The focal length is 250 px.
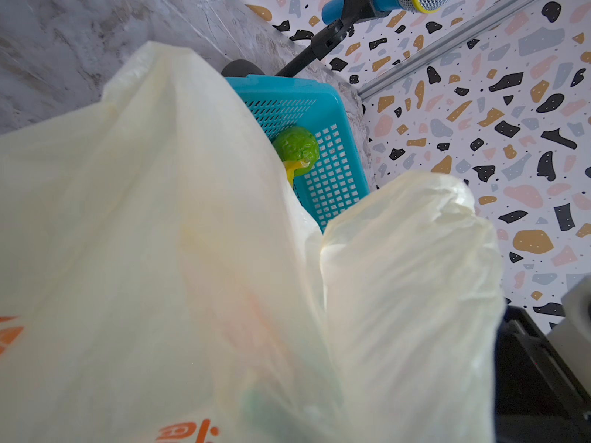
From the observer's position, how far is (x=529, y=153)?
2.041 feet

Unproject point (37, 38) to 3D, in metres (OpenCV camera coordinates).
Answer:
(-0.222, -0.148, 0.205)

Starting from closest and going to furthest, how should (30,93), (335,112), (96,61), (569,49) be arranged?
(30,93)
(96,61)
(335,112)
(569,49)

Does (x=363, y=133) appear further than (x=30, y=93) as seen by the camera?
Yes

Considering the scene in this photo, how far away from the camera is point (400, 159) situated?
30.34 inches

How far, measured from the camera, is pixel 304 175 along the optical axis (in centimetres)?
44.9

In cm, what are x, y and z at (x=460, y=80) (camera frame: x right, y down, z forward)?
(41.8, -33.5, 68.3)

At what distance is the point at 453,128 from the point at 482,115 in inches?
2.47

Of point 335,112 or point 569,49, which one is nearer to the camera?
point 335,112

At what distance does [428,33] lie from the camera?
0.647 m

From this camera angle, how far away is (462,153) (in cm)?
68.9

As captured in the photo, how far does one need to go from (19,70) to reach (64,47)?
0.045 metres

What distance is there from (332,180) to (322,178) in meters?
0.018

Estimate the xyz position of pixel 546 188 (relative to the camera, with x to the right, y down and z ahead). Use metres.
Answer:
(0.563, -0.069, 0.609)

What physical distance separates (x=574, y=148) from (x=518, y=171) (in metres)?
0.092

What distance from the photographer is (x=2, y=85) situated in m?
0.182

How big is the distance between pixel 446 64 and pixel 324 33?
568mm

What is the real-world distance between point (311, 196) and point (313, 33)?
356mm

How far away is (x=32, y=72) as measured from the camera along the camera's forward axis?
0.198 meters

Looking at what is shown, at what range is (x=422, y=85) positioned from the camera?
73.0 cm

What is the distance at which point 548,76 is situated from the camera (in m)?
0.599

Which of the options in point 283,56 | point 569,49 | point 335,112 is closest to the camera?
point 335,112

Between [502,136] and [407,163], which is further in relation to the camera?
[407,163]
